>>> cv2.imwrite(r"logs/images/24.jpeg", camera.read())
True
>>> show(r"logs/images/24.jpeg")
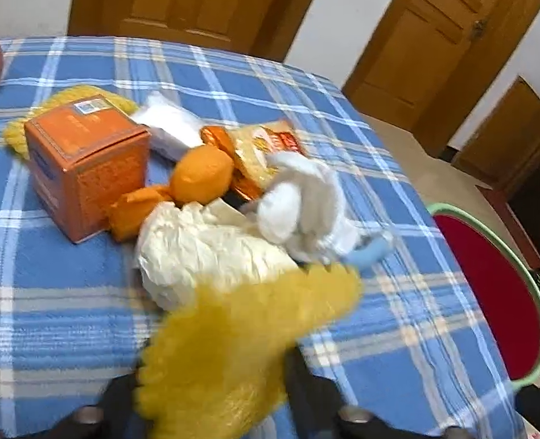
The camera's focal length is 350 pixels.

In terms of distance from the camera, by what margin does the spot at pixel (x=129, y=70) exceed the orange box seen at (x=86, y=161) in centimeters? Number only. 15.7
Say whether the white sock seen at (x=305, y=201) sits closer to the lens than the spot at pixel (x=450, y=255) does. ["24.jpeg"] Yes
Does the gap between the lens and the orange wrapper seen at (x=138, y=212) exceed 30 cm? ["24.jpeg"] No
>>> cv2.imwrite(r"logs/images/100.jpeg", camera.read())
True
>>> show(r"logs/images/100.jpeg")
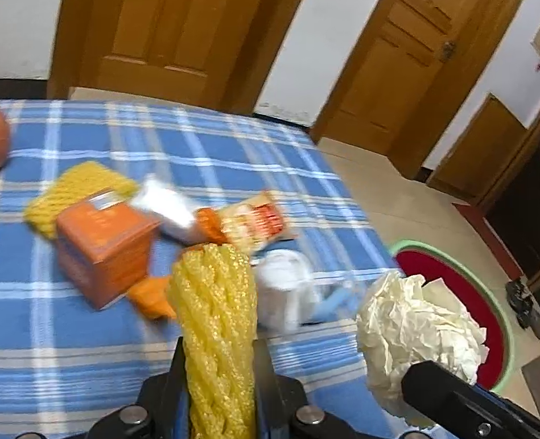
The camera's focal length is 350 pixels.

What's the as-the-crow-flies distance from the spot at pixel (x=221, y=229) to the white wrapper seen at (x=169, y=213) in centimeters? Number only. 3.8
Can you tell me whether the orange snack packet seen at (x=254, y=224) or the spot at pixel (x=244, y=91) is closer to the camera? orange snack packet seen at (x=254, y=224)
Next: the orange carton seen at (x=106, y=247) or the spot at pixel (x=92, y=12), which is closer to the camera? orange carton seen at (x=106, y=247)
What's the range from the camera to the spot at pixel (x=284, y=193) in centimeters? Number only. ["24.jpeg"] 12.9
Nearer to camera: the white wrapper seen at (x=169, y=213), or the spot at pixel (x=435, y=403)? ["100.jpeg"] spot at pixel (x=435, y=403)
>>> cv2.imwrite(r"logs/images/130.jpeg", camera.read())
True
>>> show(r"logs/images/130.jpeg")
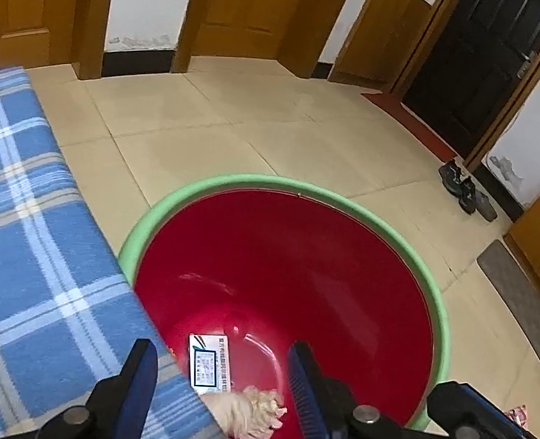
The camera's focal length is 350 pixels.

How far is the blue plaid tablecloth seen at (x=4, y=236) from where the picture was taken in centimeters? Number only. 14.5
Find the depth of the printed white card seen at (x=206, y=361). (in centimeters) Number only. 39.3
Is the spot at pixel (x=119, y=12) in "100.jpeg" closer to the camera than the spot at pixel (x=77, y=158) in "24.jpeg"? No
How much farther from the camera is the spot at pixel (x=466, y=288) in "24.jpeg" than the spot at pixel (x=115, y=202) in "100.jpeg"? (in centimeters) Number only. 7.6
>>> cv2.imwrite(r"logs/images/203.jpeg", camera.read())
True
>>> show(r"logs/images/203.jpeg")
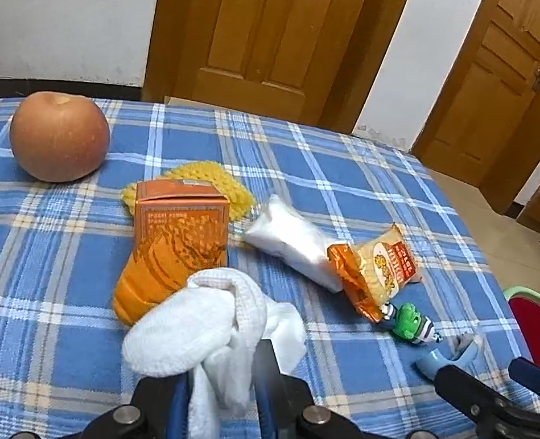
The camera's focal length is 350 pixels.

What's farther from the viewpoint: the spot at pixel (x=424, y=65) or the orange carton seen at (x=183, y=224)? spot at pixel (x=424, y=65)
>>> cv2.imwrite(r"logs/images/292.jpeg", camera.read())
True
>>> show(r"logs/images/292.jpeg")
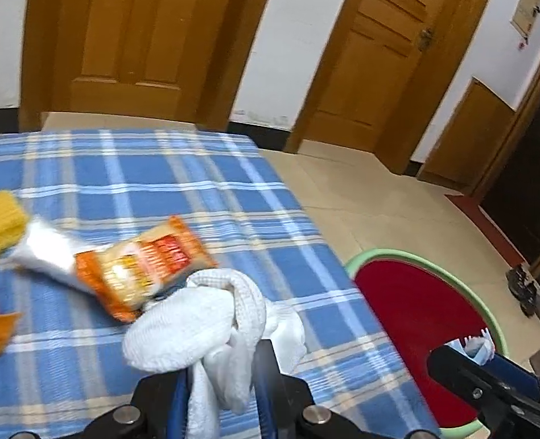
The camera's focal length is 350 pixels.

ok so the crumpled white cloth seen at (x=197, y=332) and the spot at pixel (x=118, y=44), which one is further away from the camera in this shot spot at pixel (x=118, y=44)
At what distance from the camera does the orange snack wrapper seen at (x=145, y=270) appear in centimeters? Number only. 20.1
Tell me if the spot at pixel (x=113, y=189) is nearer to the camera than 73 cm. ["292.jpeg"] Yes
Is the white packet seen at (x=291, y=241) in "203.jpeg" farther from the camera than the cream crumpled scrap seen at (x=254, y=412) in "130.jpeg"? No
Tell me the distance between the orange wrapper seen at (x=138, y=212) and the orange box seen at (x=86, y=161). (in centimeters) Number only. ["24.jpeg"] 3.4
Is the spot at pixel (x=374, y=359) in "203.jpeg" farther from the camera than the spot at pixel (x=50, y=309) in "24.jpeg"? Yes
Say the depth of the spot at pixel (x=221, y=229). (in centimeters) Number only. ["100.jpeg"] 23.5
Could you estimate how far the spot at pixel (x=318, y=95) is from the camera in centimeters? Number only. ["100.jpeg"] 172.9
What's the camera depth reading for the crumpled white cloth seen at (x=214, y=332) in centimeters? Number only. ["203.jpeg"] 9.4
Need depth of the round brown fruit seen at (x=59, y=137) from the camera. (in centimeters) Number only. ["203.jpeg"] 19.6
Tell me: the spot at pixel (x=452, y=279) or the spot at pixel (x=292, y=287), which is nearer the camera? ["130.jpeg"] spot at pixel (x=292, y=287)
